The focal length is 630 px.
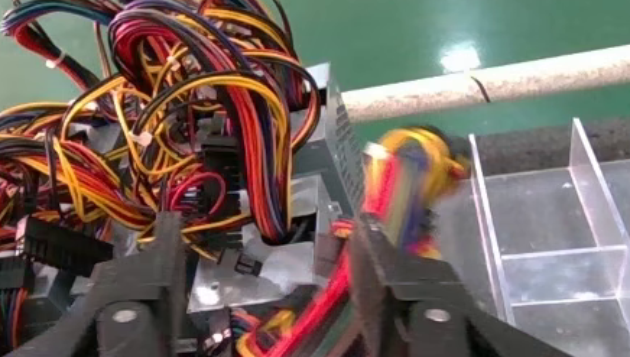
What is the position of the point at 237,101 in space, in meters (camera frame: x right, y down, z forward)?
(-0.036, -0.035, 0.288)

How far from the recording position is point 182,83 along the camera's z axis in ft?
0.907

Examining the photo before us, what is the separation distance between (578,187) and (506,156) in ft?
0.201

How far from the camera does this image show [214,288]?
1.028 feet

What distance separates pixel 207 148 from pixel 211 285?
0.241 feet

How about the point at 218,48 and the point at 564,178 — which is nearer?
the point at 218,48

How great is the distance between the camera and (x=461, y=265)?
473 millimetres

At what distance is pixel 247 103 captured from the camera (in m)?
0.288

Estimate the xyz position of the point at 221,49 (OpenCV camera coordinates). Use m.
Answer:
(-0.043, -0.058, 0.288)

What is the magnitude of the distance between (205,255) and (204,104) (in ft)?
0.266

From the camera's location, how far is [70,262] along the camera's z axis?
0.308m

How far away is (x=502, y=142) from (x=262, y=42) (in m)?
0.273

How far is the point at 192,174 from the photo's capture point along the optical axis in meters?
0.329

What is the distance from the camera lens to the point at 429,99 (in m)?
0.521

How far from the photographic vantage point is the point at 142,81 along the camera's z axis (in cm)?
33.3

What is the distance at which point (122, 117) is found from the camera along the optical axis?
12.92 inches

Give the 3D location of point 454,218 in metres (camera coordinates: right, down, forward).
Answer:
(0.106, 0.033, 0.512)

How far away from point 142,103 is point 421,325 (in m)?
0.262

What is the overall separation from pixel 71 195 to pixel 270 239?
0.340 ft
